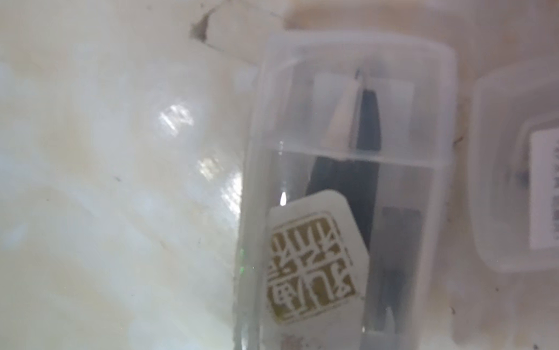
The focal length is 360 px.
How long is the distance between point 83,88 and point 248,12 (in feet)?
0.15

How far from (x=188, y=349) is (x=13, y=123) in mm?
72

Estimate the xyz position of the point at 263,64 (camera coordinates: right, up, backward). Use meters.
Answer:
(-0.003, 0.025, -0.089)

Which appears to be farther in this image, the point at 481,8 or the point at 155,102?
the point at 155,102

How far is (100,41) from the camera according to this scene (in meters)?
0.10

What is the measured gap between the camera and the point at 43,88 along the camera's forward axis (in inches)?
4.05

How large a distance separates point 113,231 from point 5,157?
3.1 cm

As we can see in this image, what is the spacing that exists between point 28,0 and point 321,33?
0.07 meters

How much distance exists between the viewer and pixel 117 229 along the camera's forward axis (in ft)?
0.35

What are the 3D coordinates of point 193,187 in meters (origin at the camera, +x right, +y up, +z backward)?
(-0.021, -0.003, -0.101)

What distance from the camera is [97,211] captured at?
10.8 cm

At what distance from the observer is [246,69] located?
9.1 centimetres

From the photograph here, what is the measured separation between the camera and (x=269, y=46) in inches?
3.47

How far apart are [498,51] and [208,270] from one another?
91mm

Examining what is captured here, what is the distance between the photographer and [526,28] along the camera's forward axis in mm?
75

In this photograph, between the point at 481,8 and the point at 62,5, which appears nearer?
the point at 481,8

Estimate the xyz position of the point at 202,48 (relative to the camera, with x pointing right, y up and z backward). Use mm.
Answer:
(-17, 28, -92)

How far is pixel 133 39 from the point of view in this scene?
95 millimetres

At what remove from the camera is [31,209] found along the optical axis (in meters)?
0.11

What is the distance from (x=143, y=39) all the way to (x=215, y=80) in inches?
0.74

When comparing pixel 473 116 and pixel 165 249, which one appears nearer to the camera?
pixel 473 116
